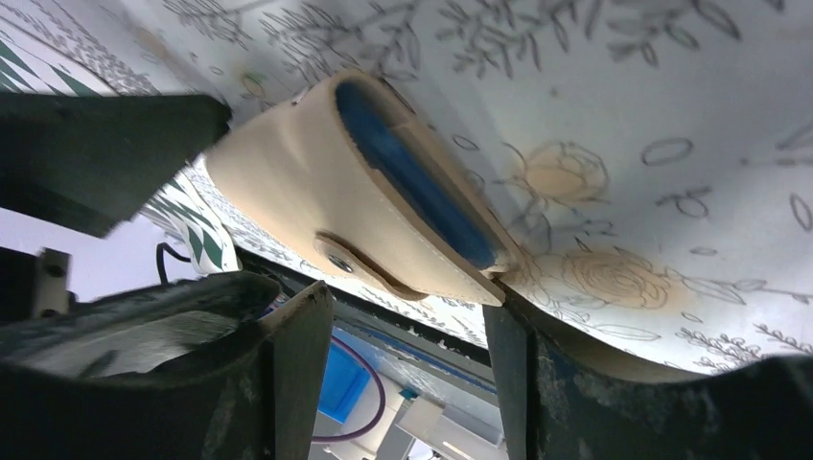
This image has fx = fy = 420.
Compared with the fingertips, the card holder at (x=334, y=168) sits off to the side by 18 mm to the left.
